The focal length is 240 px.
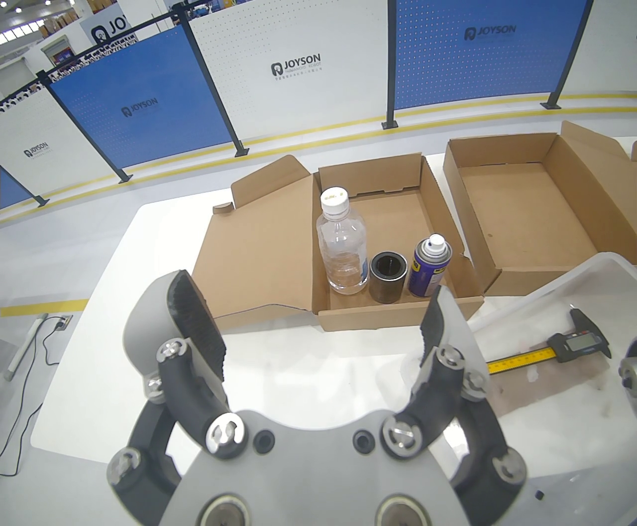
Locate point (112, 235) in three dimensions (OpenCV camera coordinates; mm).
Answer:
(-1799, -341, 2042)

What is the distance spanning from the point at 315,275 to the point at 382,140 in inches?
85.02

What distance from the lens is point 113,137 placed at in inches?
91.33

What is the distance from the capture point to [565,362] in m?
0.279

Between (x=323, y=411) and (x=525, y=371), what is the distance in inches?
10.36

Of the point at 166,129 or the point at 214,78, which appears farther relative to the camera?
the point at 166,129

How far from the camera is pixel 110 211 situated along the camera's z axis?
230.2cm

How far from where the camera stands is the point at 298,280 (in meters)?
0.351

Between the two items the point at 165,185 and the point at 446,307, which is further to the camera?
the point at 165,185

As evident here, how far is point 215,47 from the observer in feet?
5.704

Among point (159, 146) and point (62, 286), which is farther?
point (159, 146)

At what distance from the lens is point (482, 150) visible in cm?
46.7

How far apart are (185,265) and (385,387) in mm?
449

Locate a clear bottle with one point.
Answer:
(340,243)

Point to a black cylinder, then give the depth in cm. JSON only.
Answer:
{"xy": [389, 268], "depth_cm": 33.5}

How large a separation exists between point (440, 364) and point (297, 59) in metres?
2.461

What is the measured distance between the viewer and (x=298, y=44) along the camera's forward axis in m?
1.732

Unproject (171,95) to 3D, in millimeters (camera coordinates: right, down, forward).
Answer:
(-1272, -1583, 2017)

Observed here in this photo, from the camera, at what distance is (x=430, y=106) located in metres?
2.114

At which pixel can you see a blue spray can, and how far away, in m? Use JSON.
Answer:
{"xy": [431, 266], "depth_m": 0.295}
